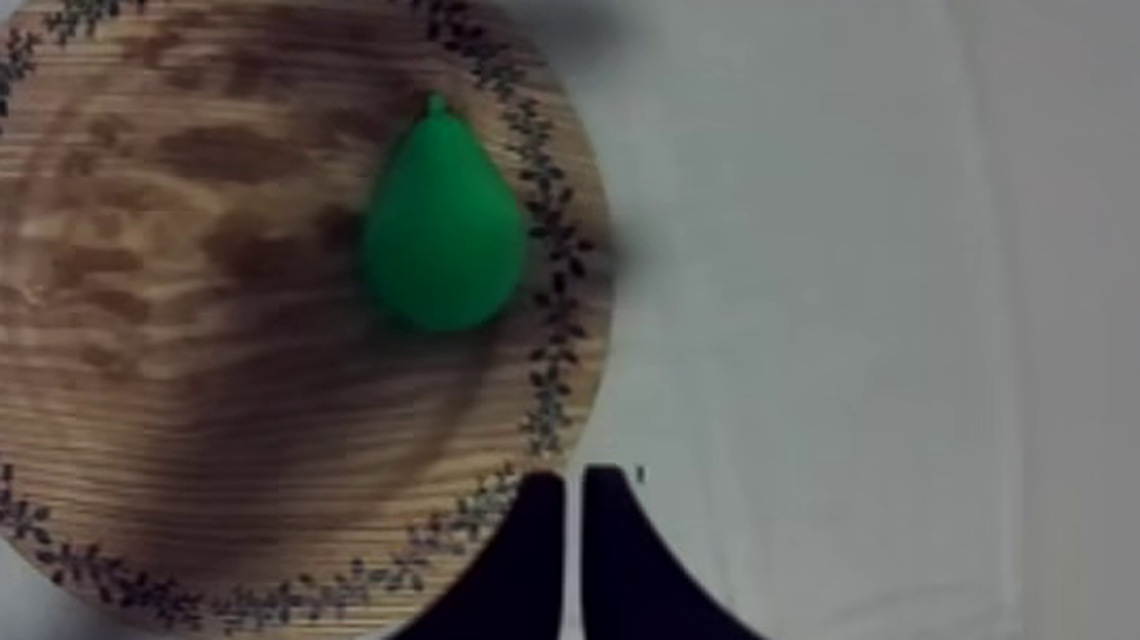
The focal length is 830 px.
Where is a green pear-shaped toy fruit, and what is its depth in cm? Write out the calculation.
Position in the image: (446, 233)
Edge pixels: (405, 318), (486, 155)
Span in pixels = sqrt((486 - 405)**2 + (318 - 155)**2) = 182 px
Actual span ~ 6.6 cm
Distance from the camera = focal length * actual span / span in pixels = 830 * 6.6 / 182 = 30.1 cm
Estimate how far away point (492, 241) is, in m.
0.285
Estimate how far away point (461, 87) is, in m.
0.322
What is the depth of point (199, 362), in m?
0.298
